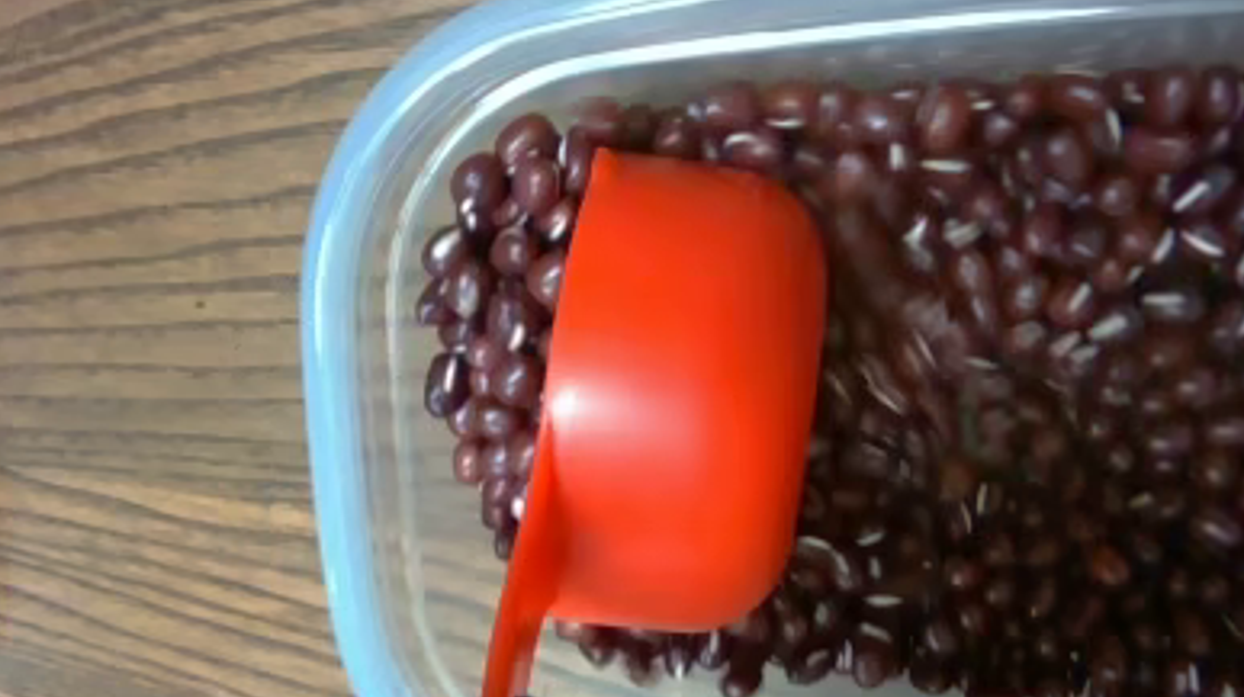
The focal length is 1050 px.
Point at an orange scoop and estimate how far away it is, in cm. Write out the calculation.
Position in the image: (650, 544)
Edge pixels: (537, 459), (796, 510)
Apparent size = sqrt((796 - 537)**2 + (510 - 459)**2) = 264 px
Physical size ~ 3.3 cm
Depth = focal length * physical size / apparent size = 1050 * 3.3 / 264 = 13.1 cm
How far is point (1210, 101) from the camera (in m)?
0.120
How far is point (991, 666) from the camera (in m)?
0.157
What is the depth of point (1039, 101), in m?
0.130
